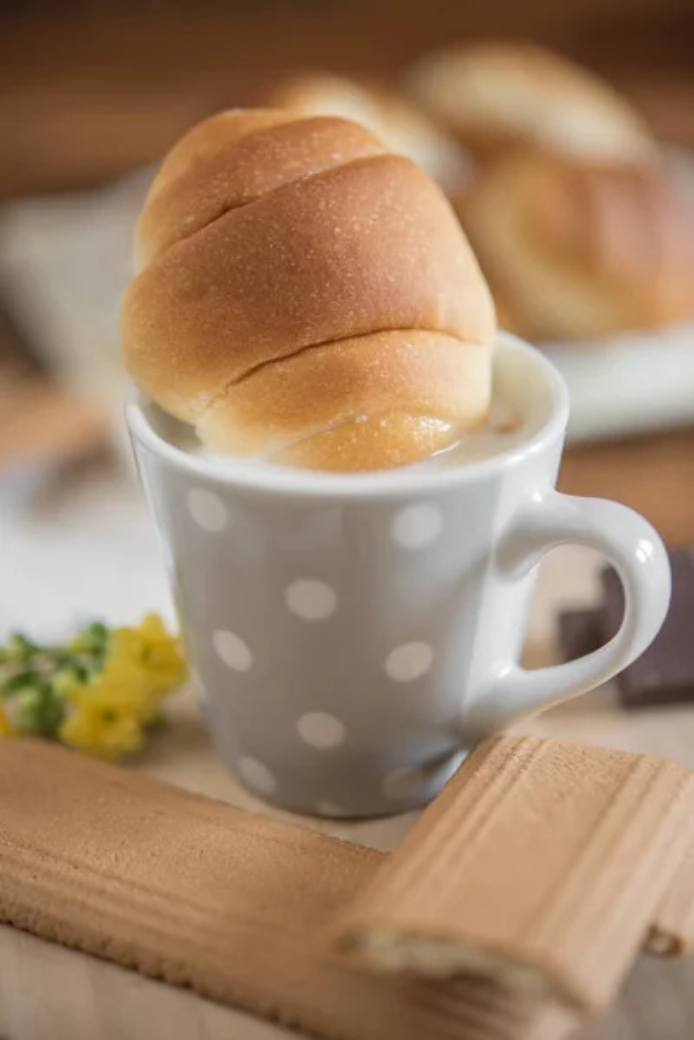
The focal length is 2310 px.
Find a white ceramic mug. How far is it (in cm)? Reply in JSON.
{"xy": [382, 602], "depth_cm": 44.0}
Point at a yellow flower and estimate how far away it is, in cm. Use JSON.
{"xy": [124, 690], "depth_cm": 49.0}
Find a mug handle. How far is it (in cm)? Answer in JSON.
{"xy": [635, 583], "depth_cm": 43.7}
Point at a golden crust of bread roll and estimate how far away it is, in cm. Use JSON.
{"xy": [306, 297], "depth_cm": 43.3}
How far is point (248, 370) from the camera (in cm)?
43.6
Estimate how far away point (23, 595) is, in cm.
55.6
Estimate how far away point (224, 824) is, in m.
0.45
